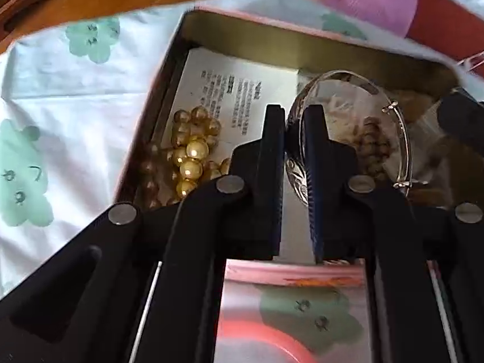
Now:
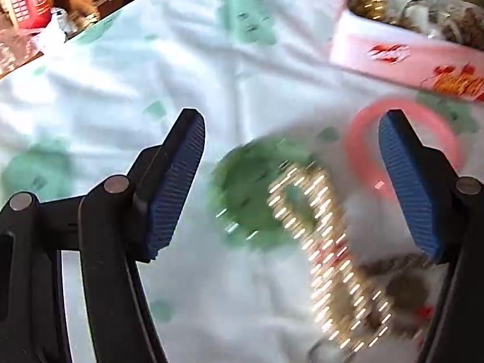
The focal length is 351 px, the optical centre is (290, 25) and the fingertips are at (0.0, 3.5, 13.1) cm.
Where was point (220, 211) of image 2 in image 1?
out of view
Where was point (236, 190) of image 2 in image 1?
out of view
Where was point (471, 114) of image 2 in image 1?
[350, 310]
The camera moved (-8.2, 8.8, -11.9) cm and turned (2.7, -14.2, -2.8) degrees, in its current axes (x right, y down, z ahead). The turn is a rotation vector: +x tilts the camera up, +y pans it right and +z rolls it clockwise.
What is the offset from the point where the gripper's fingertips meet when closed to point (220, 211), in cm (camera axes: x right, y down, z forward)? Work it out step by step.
In image 1: out of view, so can't triangulate
Depth by eye ≈ 14.5 cm
Right of the camera ≈ -3.3 cm
Down from the camera ≈ 8.7 cm
Offset = (right, down, depth) - fingertips = (-3.3, 8.7, 14.5) - (0.0, 3.5, 13.1) = (-3.3, 5.2, 1.4) cm
If I closed now, would that point be between the fingertips? no
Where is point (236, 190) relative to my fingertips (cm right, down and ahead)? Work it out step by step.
In image 1: out of view, so can't triangulate
Depth by eye ≈ 15.7 cm
Right of the camera ≈ -2.6 cm
Down from the camera ≈ 8.1 cm
Offset = (right, down, depth) - fingertips = (-2.6, 8.1, 15.7) - (0.0, 3.5, 13.1) = (-2.6, 4.6, 2.6) cm
If I closed now, would that point be between the fingertips? no
